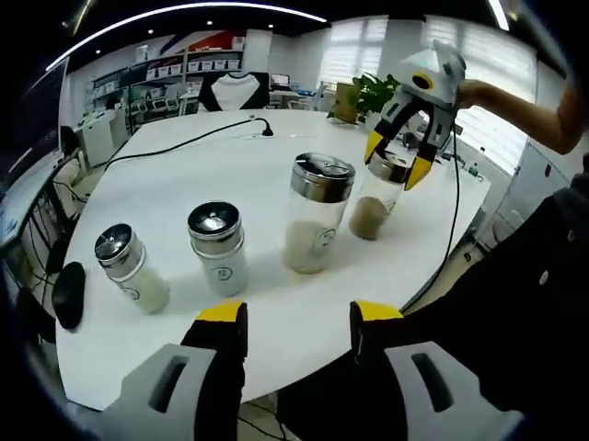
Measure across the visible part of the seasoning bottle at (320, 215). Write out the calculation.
Actual span ≈ 4.7 cm
Edge pixels: (289, 208), (340, 220)
Span in the image = √((340 - 289)² + (220 - 208)²) = 52 px
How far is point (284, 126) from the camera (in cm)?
73.3
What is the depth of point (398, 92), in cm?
20.1
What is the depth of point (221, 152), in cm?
44.6
